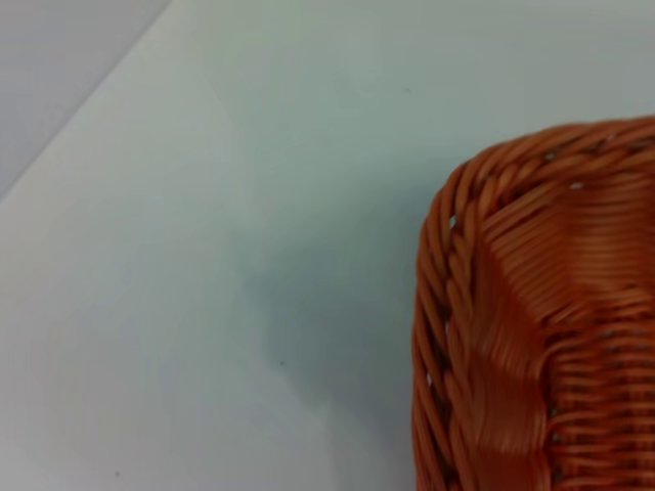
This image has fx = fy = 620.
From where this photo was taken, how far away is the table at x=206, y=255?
~29.3 centimetres

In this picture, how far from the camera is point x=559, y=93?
~30.8 centimetres

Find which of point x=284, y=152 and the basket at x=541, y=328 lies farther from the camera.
point x=284, y=152

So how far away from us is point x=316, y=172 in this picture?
~30.3 centimetres

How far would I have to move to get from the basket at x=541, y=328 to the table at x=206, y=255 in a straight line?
~15.1 centimetres

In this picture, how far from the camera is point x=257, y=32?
~34.8 centimetres

